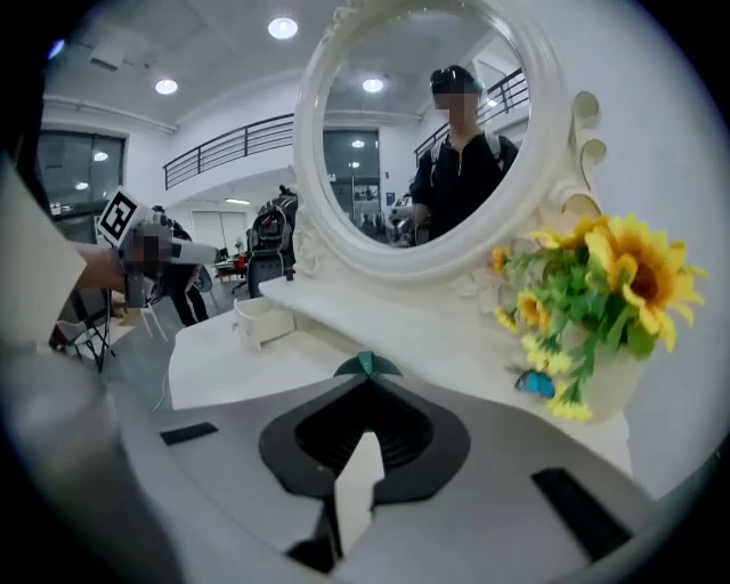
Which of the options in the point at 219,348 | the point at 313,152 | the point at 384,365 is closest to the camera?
the point at 384,365

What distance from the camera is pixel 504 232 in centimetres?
17.0

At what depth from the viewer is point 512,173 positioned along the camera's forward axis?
15.4 centimetres

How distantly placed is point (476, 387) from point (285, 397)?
0.554ft

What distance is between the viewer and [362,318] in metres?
0.280

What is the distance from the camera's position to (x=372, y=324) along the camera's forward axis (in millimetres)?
262

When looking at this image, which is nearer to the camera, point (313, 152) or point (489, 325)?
point (489, 325)

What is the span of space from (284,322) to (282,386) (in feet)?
0.545

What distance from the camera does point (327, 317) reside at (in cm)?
28.3

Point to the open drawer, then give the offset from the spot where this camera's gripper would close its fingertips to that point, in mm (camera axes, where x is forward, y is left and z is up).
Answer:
(258,327), offset (220, 232, -27)

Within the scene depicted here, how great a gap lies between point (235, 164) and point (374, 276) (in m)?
4.722

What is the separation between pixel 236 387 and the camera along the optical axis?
9.17 inches

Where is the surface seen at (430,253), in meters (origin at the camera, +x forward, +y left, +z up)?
(0.240, -0.087, 0.053)

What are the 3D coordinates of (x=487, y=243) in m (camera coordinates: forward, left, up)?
(0.186, -0.144, 0.058)

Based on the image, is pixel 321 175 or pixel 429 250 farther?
pixel 321 175

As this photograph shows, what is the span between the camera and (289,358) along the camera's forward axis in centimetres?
31.3

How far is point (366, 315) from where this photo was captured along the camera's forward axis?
0.291 metres

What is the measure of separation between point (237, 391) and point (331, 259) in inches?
13.06
